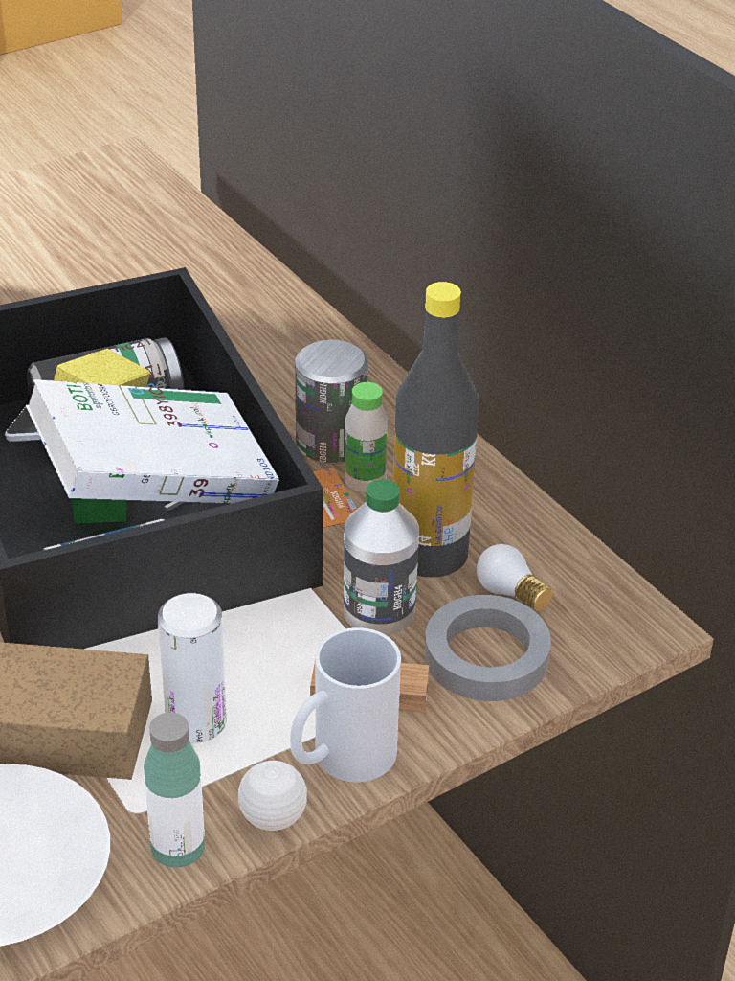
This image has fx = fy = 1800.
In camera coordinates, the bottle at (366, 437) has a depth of 5.8 feet.
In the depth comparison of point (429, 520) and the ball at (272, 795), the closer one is the ball at (272, 795).
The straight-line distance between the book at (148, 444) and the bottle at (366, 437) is 0.8 feet.
